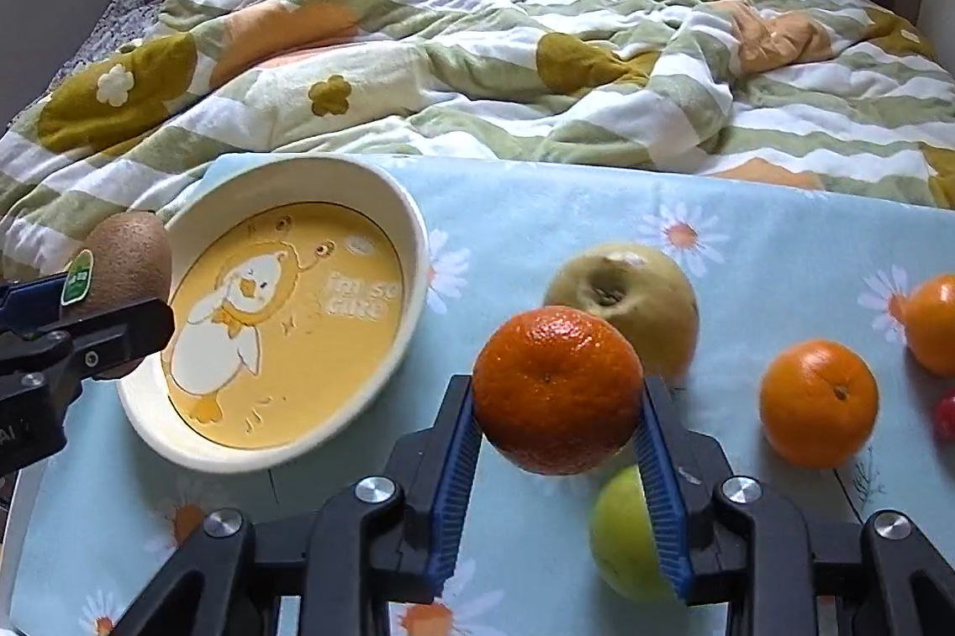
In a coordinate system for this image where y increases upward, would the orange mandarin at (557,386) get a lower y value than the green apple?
no

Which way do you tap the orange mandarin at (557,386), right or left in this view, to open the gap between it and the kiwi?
right

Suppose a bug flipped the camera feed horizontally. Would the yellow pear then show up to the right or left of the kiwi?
left

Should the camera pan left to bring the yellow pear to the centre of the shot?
no

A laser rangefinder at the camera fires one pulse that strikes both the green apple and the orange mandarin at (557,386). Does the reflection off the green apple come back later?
yes

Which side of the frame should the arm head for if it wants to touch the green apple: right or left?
right

